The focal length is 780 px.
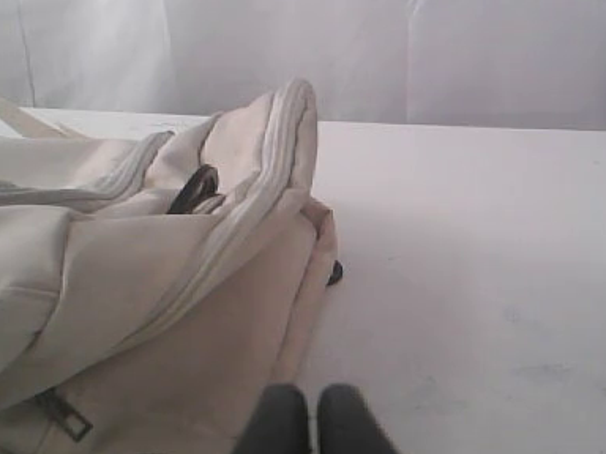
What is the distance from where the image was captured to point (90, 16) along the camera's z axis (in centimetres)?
79.8

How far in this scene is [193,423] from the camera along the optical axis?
338 mm

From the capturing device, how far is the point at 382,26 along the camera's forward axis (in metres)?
0.755

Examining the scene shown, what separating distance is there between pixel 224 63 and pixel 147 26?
0.086m

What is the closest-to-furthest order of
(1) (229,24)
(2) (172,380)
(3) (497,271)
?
(2) (172,380)
(3) (497,271)
(1) (229,24)

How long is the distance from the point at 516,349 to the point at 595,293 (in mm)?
79

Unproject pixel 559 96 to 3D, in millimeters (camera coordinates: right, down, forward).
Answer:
(252, -128, 774)

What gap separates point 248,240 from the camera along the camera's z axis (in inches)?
12.26

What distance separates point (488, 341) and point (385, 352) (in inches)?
2.30

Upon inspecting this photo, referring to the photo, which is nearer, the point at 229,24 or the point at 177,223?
the point at 177,223

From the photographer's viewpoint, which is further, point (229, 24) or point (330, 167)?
point (229, 24)

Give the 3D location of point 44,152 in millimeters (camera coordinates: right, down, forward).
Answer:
(-136, -39, 411)

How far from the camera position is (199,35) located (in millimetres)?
782

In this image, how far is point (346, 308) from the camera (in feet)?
1.521

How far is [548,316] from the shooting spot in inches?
17.86

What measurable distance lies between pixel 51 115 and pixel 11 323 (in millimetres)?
551

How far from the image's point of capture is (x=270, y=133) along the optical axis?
364 mm

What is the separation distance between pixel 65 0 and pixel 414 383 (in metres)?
0.584

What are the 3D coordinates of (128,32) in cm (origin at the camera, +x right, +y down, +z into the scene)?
(-17.7, -19.8, 79.6)

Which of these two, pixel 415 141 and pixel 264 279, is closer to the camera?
pixel 264 279

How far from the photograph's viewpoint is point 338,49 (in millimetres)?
771

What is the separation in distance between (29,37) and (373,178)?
0.427 metres

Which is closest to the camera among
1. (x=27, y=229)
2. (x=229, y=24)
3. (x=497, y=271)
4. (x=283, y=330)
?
(x=27, y=229)
